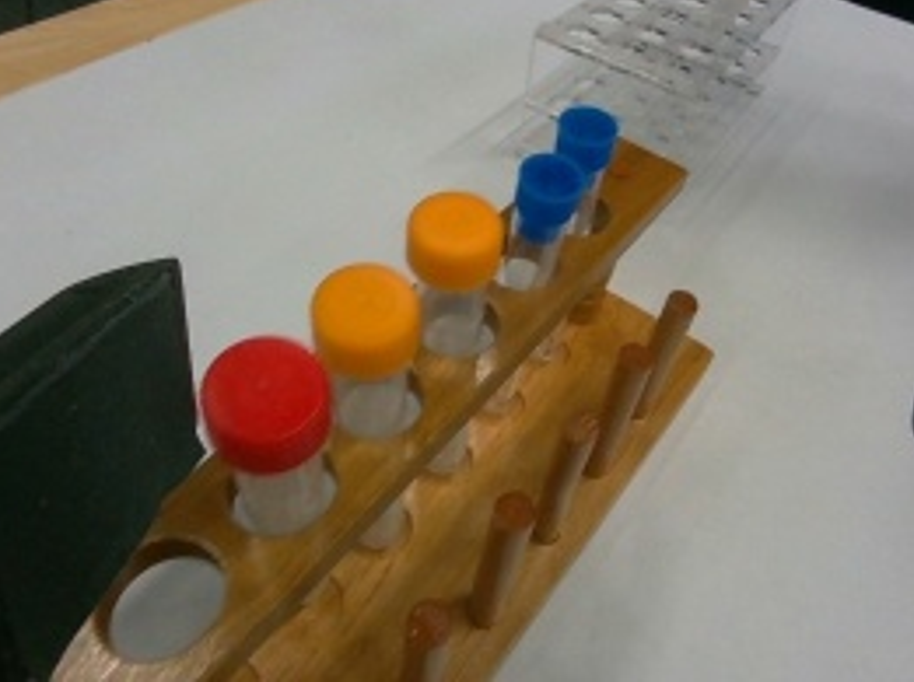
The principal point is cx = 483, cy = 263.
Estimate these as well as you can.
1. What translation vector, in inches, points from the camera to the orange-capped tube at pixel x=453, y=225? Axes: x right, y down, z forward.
[-0.3, -0.3, 6.4]
